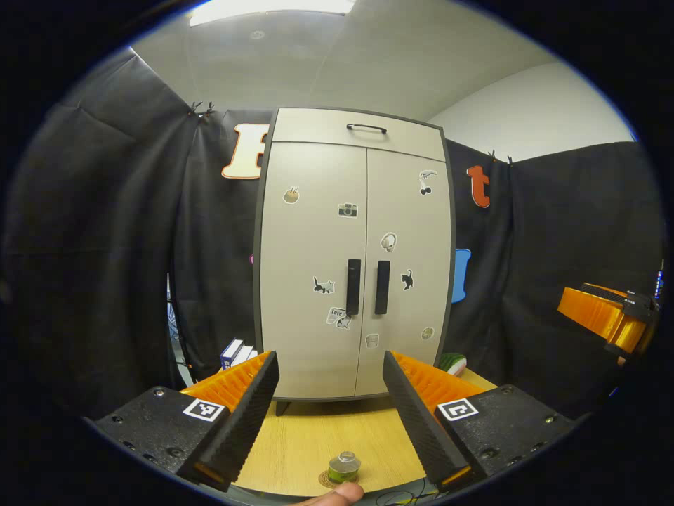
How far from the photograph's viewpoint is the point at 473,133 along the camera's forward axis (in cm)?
165.2

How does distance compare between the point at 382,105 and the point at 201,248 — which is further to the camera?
the point at 382,105

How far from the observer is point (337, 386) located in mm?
530

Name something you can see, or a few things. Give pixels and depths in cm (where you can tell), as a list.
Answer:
- beige cabinet [354,261]: 51.7 cm
- small green bottle [344,465]
- wooden table [305,443]

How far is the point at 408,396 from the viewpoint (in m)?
0.089

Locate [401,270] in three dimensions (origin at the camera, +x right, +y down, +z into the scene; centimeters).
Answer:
(16.3, 5.0, 54.4)

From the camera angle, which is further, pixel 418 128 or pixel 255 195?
pixel 255 195

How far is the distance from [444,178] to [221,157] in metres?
0.855

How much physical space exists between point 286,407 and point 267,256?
2.008 feet

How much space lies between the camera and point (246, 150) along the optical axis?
796 mm

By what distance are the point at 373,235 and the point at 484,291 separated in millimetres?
917

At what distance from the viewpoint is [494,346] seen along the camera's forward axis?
3.381 feet

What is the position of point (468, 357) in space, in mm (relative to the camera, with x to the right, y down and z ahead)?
(796, 704, 1041)

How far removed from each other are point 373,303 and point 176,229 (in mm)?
786

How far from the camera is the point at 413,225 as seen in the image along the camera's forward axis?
0.547m

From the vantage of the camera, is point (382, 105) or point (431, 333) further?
point (382, 105)

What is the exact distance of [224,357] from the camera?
0.539 meters

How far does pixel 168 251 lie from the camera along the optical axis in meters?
0.682
